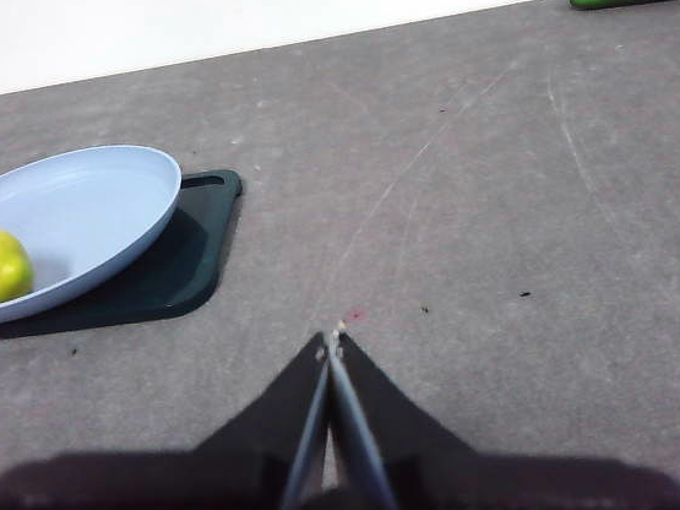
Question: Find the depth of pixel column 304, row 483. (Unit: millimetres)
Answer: The camera is 90 mm from pixel column 304, row 483.

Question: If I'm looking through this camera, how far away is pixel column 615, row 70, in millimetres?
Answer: 492 mm or so.

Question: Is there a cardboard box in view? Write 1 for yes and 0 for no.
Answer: 0

